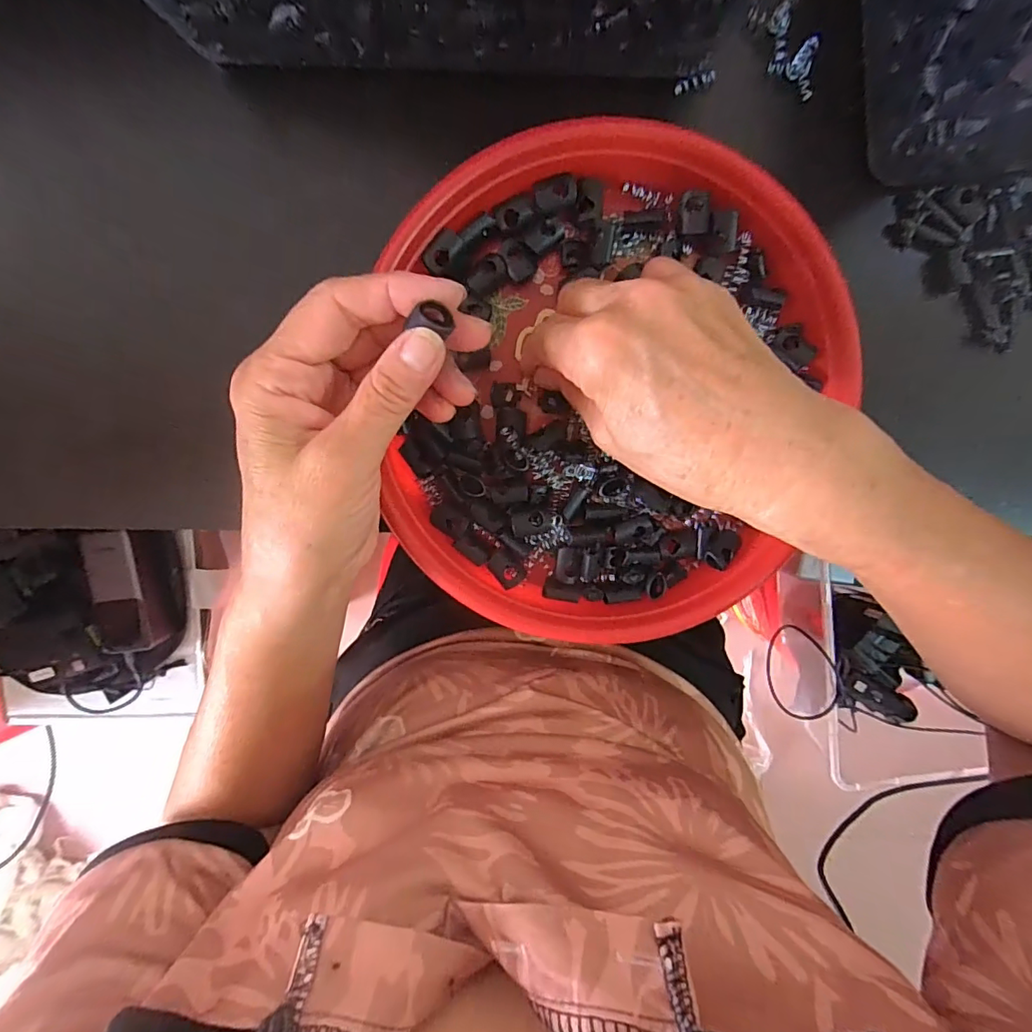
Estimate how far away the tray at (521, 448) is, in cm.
25.3
